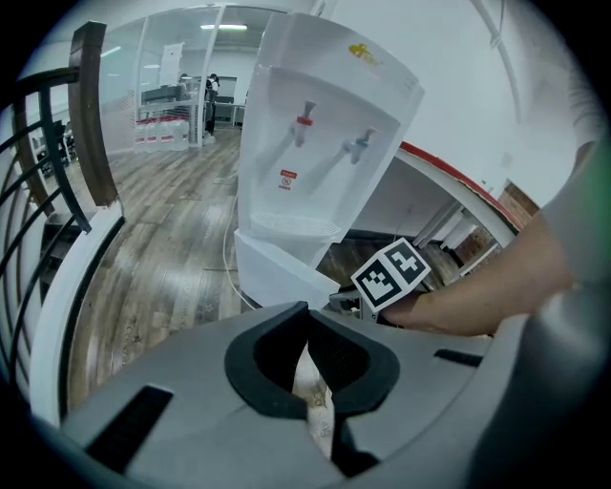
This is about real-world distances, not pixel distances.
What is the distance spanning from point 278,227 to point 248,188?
0.355ft

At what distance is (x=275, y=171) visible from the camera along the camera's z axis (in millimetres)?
277

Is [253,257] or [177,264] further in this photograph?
[177,264]

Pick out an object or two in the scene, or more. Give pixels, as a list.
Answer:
- wood floor [163, 259]

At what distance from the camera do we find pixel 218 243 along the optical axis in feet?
2.509

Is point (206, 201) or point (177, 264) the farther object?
point (206, 201)

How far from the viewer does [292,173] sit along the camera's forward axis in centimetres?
28.7

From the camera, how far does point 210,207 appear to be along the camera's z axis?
0.956 meters

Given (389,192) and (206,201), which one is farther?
(206,201)

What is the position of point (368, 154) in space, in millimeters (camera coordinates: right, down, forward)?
(131, -179, 263)

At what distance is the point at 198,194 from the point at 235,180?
44.0 centimetres

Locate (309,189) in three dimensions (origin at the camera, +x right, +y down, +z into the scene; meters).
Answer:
(0.007, -0.115, 0.322)

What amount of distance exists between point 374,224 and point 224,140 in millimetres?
3377

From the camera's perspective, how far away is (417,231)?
1.253m

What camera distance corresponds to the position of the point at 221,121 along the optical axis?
3598mm

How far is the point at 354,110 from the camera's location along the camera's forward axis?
192 mm

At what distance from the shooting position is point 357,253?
1059 millimetres

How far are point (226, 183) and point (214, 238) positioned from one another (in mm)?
754
